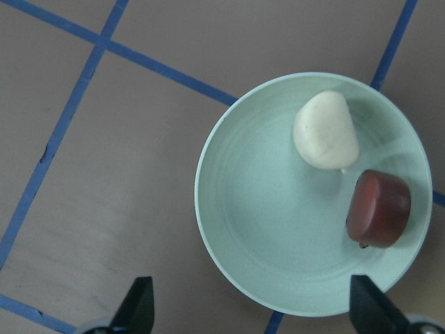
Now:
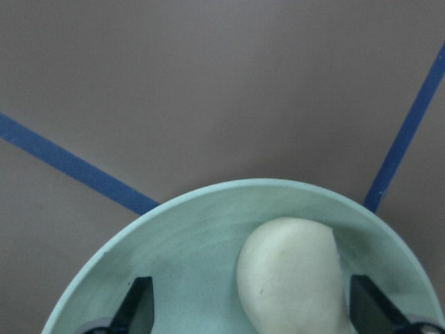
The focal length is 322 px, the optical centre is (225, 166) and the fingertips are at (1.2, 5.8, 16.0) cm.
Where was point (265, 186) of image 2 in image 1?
[303, 77]
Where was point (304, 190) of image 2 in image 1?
[326, 77]
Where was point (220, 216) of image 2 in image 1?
[279, 102]
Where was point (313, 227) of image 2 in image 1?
[332, 94]
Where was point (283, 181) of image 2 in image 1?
[313, 73]
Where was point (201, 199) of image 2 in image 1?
[267, 89]
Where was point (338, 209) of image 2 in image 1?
[349, 88]
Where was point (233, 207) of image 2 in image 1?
[286, 95]
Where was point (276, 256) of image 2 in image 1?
[312, 108]
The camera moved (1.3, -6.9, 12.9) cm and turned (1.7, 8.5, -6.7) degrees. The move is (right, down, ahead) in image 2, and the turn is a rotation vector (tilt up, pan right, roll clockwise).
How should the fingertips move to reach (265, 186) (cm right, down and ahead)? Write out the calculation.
Match in image 1: (303, 77)
Lens distortion: small
With the camera's turn undone = (303, 77) rotated by (-1.7, -8.5, 6.7) degrees = (262, 96)
Disparity in y = 96 - 186 = -90 px
Pixels from centre = 96 - 166 = -70 px
Depth = (focal length * move down - pixels from centre * move ahead) / disparity = (322 * (-6.9) - (-70) * 12.9) / (-90) = (-2221.8 - (-903)) / (-90) = -1318.8 / (-90) = 14.7 cm
Right of the camera = (x - centre x) * depth / focal length = (265 - 225) * 14.7 / 322 = 1.8 cm
Down from the camera = (y - centre y) * depth / focal length = (186 - 166) * 14.7 / 322 = 0.9 cm
Offset = (right, down, depth) - fingertips = (1.8, 0.9, 14.7) - (1.2, 5.8, 16.0) = (0.6, -4.9, -1.3) cm
Between the fingers? no
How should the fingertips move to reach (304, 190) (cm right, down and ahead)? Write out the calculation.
Match in image 1: (326, 77)
Lens distortion: small
With the camera's turn undone = (326, 77) rotated by (-1.7, -8.5, 6.7) degrees = (284, 99)
Disparity in y = 99 - 190 = -91 px
Pixels from centre = 99 - 166 = -67 px
Depth = (focal length * move down - pixels from centre * move ahead) / disparity = (322 * (-6.9) - (-67) * 12.9) / (-91) = (-2221.8 - (-864.3)) / (-91) = -1357.5 / (-91) = 14.9 cm
Right of the camera = (x - centre x) * depth / focal length = (304 - 225) * 14.9 / 322 = 3.7 cm
Down from the camera = (y - centre y) * depth / focal length = (190 - 166) * 14.9 / 322 = 1.1 cm
Offset = (right, down, depth) - fingertips = (3.7, 1.1, 14.9) - (1.2, 5.8, 16.0) = (2.5, -4.7, -1.1) cm
Between the fingers? no
